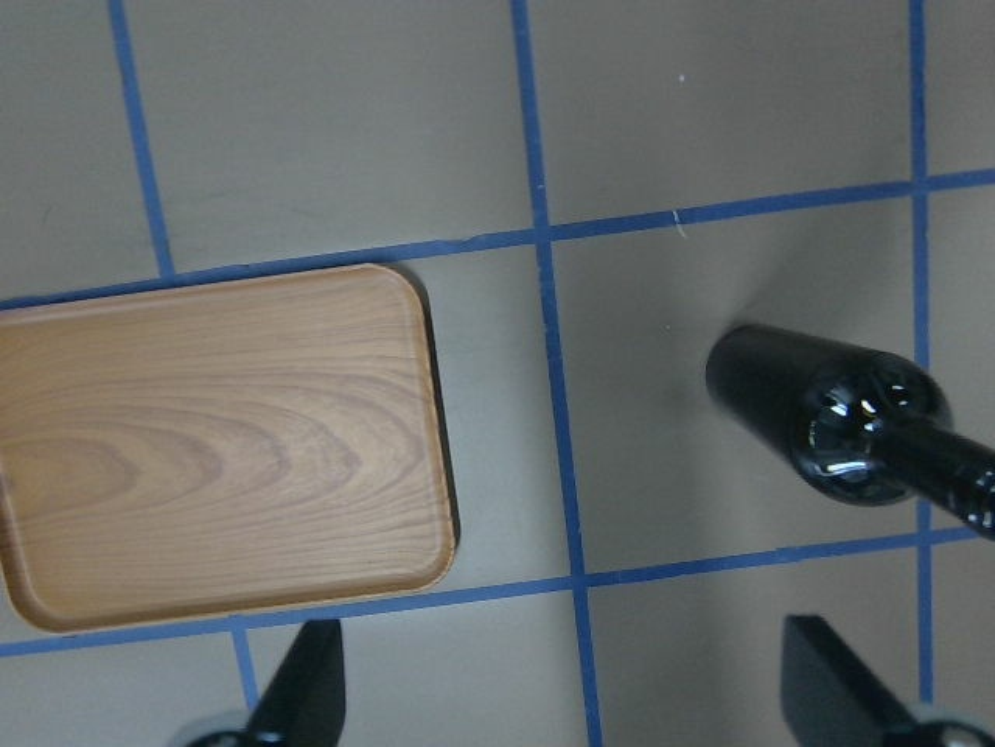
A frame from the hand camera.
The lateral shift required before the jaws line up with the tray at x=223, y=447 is 20.1 centimetres to the left.
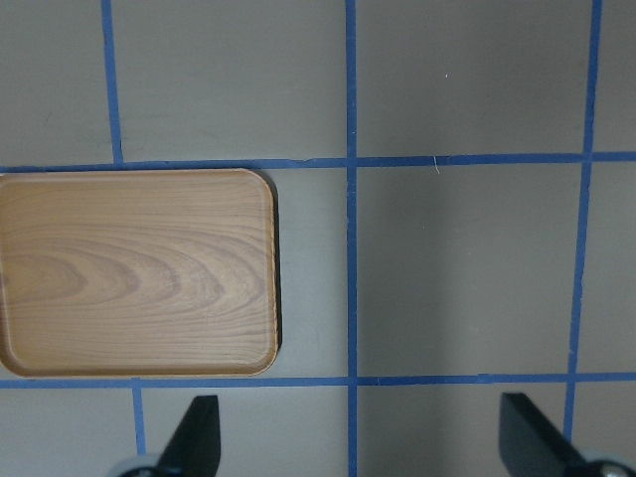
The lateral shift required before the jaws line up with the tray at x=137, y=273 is 21.1 centimetres to the left.
